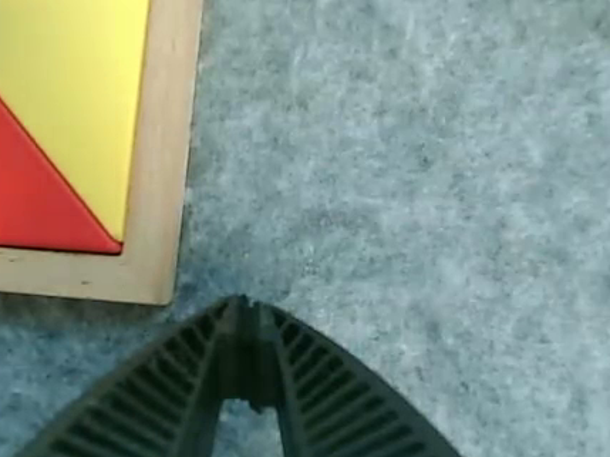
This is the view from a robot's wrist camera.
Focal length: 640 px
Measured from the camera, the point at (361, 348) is 13.7 cm away.
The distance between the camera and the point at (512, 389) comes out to 13.4 cm.
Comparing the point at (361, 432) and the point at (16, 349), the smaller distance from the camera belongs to the point at (361, 432).
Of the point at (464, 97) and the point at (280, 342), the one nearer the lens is the point at (280, 342).
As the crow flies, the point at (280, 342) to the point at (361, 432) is 2.4 cm.
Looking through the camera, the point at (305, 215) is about 14.0 cm away.
